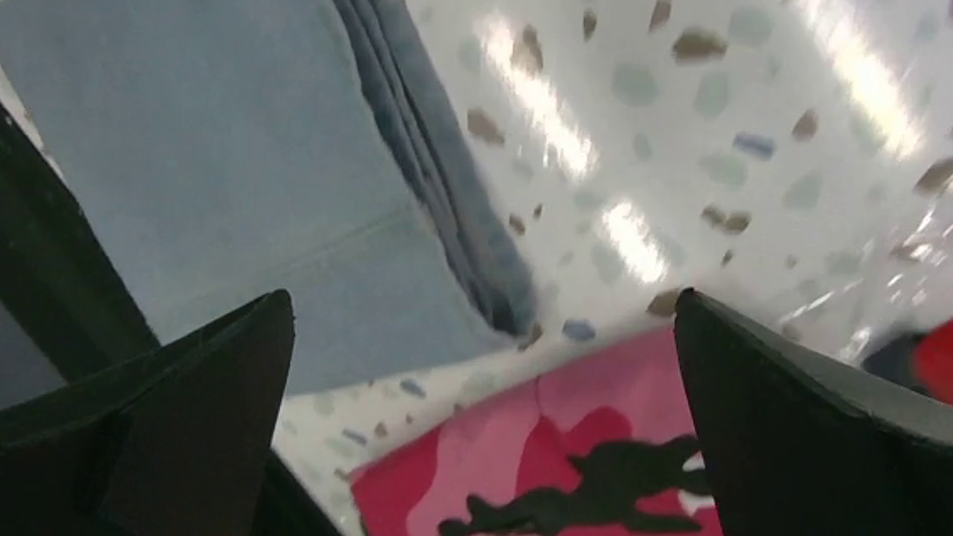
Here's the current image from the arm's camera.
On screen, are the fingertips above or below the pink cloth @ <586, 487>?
above
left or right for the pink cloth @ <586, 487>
right
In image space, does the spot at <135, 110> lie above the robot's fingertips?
yes
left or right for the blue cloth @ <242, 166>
left
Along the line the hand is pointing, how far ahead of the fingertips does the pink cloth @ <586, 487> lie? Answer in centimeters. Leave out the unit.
1.8
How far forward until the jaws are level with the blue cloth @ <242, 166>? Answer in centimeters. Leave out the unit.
14.2
